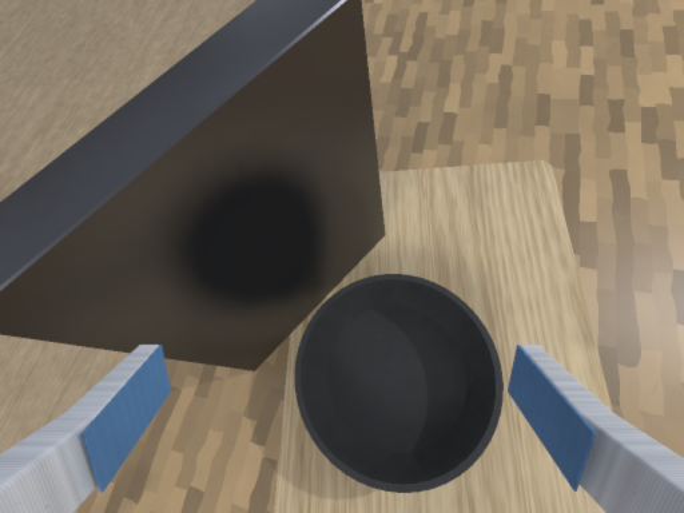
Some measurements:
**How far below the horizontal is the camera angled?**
66°

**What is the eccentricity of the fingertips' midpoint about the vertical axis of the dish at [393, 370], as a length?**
15 millimeters

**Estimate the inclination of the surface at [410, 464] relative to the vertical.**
22°

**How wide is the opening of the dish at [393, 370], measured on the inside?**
139 millimeters

